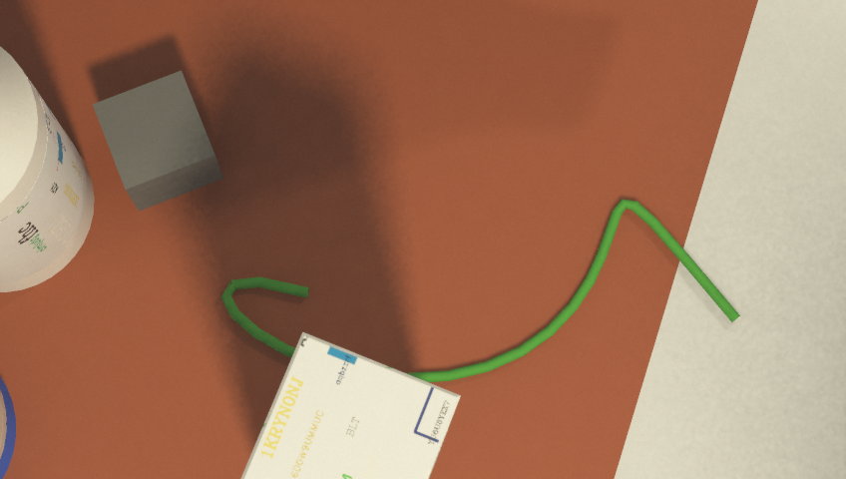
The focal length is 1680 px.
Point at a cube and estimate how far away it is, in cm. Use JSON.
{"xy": [158, 141], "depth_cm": 54.8}
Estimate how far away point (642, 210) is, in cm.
57.5
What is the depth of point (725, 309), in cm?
56.8
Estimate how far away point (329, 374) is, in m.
0.381
